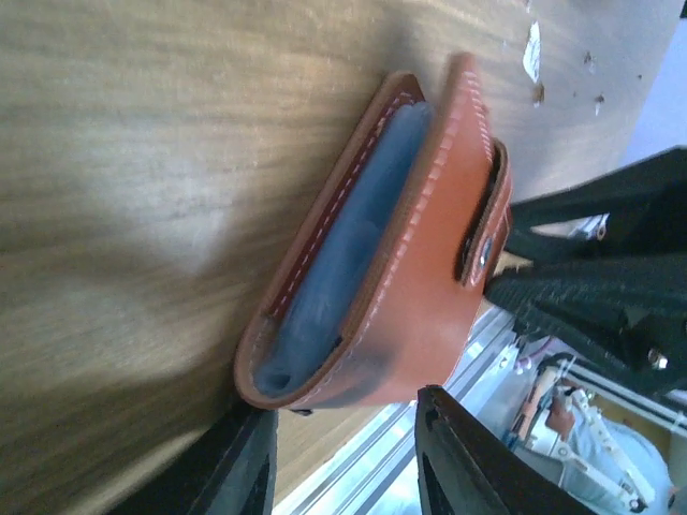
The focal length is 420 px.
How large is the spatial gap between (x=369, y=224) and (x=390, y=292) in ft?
0.047

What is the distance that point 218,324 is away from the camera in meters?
0.076

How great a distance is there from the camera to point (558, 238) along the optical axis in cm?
18.3

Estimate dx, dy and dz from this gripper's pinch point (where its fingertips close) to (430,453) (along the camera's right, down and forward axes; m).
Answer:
(0.017, 0.005, -0.010)

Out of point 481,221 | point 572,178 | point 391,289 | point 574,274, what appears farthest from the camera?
point 572,178

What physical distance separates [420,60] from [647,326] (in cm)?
12.9

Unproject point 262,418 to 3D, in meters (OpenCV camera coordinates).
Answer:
(-0.015, 0.030, 0.081)

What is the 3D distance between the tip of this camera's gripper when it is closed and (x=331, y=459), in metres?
0.061

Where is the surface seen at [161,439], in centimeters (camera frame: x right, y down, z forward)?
(-3.3, 3.2, 7.6)

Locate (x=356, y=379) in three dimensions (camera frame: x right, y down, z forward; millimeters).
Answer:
(3, 24, 86)

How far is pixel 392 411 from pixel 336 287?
11.5 cm

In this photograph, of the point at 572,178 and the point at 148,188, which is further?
the point at 572,178

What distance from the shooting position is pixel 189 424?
0.263 feet

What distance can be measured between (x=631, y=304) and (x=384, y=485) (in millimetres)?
150

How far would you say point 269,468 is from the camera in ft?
0.297

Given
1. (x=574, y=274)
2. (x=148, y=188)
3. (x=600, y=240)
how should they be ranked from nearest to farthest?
(x=148, y=188) < (x=574, y=274) < (x=600, y=240)

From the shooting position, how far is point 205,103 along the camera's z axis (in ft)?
0.189

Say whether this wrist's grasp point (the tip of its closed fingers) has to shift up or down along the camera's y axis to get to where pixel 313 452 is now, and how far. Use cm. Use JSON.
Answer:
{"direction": "down", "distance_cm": 2.5}

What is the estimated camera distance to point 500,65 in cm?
13.1

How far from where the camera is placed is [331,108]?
78 millimetres

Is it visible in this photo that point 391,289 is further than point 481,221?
No

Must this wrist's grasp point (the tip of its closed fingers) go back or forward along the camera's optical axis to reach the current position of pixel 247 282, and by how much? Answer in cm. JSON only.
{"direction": "back", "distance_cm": 1.7}

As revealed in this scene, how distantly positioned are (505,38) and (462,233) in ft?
0.216

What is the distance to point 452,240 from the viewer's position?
103mm

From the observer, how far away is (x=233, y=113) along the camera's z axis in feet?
0.202

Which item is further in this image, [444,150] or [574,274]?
[574,274]

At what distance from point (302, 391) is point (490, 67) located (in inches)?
4.26
